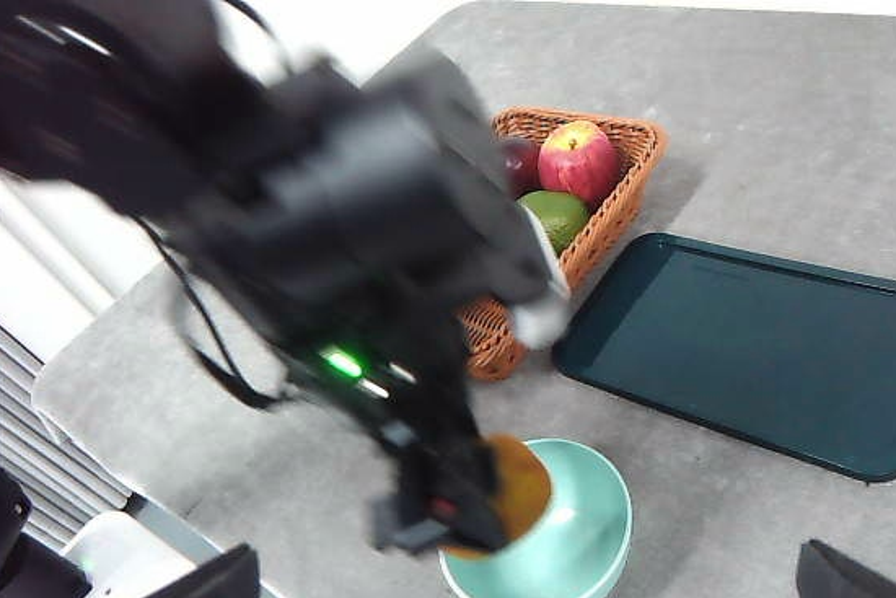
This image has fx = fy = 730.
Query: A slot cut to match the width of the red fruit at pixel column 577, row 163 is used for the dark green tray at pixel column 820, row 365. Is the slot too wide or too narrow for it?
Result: too narrow
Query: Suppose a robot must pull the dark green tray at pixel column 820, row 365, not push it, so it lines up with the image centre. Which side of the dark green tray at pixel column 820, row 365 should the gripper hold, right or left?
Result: left
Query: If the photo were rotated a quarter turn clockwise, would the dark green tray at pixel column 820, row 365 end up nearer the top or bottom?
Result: bottom
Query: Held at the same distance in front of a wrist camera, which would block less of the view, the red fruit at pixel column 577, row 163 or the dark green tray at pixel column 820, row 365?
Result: the red fruit
